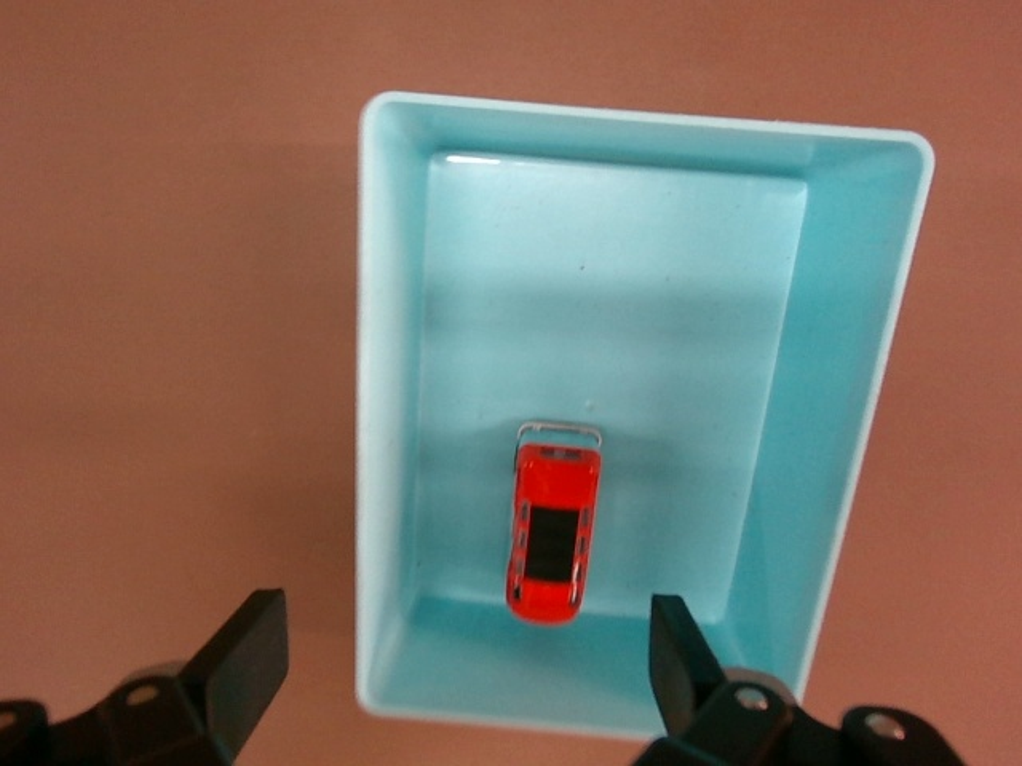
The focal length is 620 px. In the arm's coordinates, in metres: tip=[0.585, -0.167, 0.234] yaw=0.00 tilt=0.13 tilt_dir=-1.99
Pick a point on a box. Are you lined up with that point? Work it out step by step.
Box: pixel (380, 401)
Going straight down, the gripper lands at: (513, 393)
Gap right in the image ~ -0.065 m
Gap up in the image ~ 0.015 m
Image right, in the arm's axes = (cos(yaw), sin(yaw)) = (cos(0.00), sin(0.00)) = (1.000, 0.000)
Image up, in the arm's axes = (-sin(yaw), cos(yaw)) = (0.000, 1.000)
Move = gap right * image right + gap up * image up = -0.065 * (1.000, 0.000) + 0.015 * (0.000, 1.000) = (-0.065, 0.015) m
New position = tip + move = (0.585, -0.167) + (-0.065, 0.015) = (0.520, -0.152) m
Length of the move = sqrt((-0.065)**2 + 0.015**2) = 0.067 m
Lined up (within 0.02 m)? 0.067 >= 0.02, so no
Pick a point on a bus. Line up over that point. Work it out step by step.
Bus: pixel (554, 541)
Going straight down, the gripper lands at: (513, 393)
Gap right in the image ~ 0.025 m
Gap up in the image ~ -0.074 m
Image right, in the arm's axes = (cos(yaw), sin(yaw)) = (cos(0.00), sin(0.00)) = (1.000, 0.000)
Image up, in the arm's axes = (-sin(yaw), cos(yaw)) = (0.000, 1.000)
Move = gap right * image right + gap up * image up = 0.025 * (1.000, 0.000) + (-0.074) * (0.000, 1.000) = (0.025, -0.074) m
New position = tip + move = (0.585, -0.167) + (0.025, -0.074) = (0.610, -0.241) m
Length of the move = sqrt(0.025**2 + (-0.074)**2) = 0.078 m
Lined up before the move (within 0.02 m)? 0.078 >= 0.02, so no
